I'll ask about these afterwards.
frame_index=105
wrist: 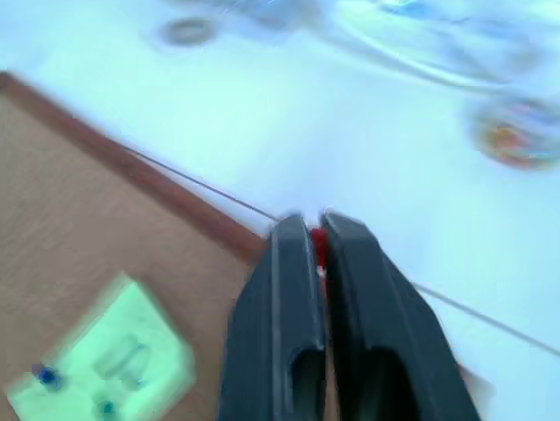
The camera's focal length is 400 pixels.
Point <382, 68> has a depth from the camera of 37.4 cm.
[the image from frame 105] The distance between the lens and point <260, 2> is 39.6 cm.
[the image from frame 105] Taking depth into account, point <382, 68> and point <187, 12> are 21.0 cm apart.
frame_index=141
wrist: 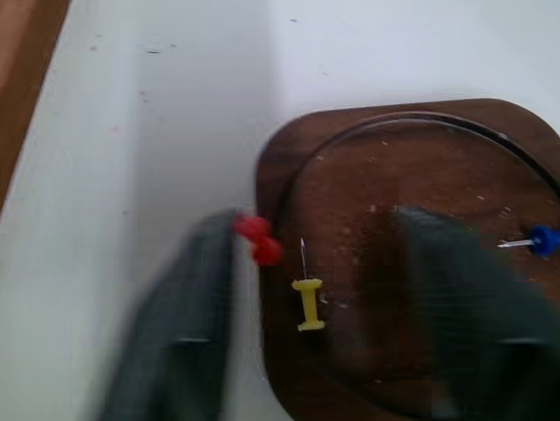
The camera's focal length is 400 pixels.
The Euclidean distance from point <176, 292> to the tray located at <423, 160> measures 8.6 cm.
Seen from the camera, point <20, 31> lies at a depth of 13.6 cm.
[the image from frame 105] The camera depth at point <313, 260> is 7.6 cm.
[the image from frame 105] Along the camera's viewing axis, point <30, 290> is 20.1 cm out.
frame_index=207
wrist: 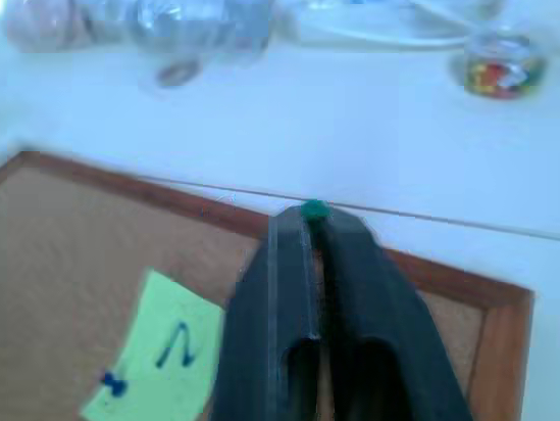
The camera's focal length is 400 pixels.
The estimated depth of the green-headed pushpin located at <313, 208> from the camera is 9.6 cm.
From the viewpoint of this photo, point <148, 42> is 45.5 cm away.
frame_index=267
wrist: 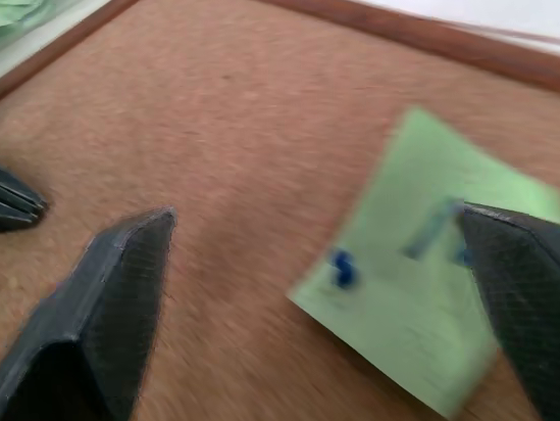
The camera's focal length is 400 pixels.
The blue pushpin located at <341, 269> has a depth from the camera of 12.2 cm.
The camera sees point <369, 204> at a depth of 13.3 cm.
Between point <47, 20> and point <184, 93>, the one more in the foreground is point <184, 93>.
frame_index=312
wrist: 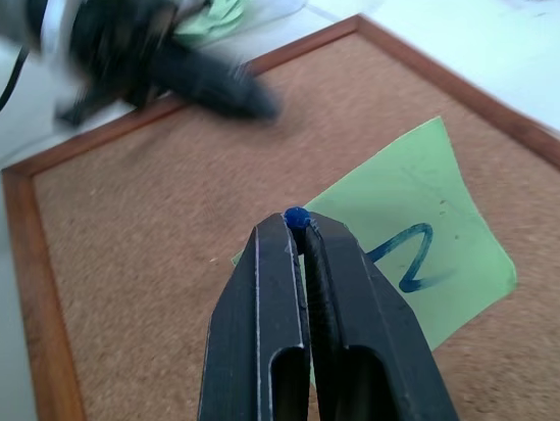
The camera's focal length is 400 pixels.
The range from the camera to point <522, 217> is 20.3 cm.
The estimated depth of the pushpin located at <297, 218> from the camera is 9.2 cm.
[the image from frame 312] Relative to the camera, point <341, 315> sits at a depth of 6.4 cm.
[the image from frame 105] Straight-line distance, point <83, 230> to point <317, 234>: 18.4 cm.
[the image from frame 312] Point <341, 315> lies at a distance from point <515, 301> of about 14.7 cm.
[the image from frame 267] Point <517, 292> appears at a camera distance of 7.8 cm.
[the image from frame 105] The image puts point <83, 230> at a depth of 22.6 cm.
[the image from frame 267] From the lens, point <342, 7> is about 19.9 cm away.
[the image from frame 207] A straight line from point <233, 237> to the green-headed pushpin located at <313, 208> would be 14.0 cm long.
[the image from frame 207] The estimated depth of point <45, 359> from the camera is 19.2 cm.
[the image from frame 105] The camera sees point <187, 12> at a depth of 41.2 cm.
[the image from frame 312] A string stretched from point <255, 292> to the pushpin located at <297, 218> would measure 2.8 cm.
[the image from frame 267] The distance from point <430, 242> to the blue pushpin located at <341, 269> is 2.7 cm.
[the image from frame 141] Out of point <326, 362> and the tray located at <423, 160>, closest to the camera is point <326, 362>.
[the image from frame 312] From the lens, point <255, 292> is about 6.8 cm away.
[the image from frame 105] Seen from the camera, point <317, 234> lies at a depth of 8.6 cm.
